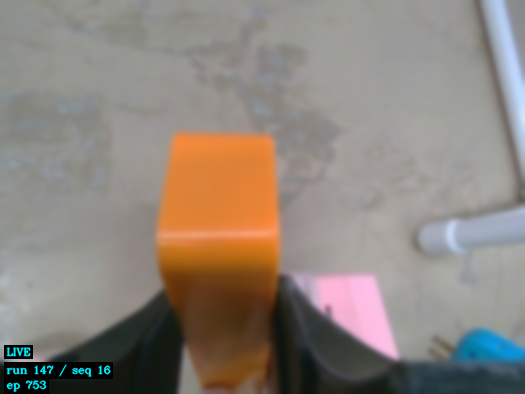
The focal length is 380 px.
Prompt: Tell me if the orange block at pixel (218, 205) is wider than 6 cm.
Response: no

